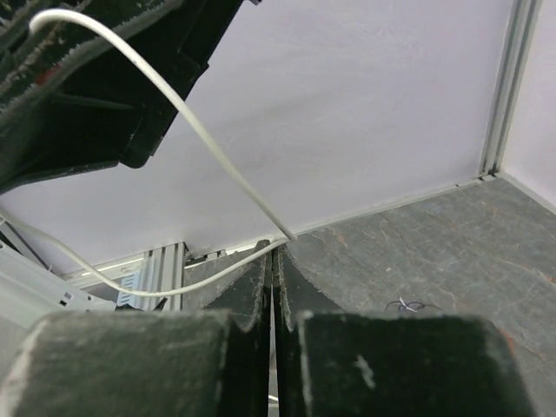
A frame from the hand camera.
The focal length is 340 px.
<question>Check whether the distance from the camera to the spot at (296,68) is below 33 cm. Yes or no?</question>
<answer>No</answer>
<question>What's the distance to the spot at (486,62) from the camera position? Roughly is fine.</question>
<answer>About 64 cm</answer>
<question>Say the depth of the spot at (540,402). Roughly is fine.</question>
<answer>About 3 cm</answer>
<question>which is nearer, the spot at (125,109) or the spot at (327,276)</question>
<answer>The spot at (125,109)</answer>
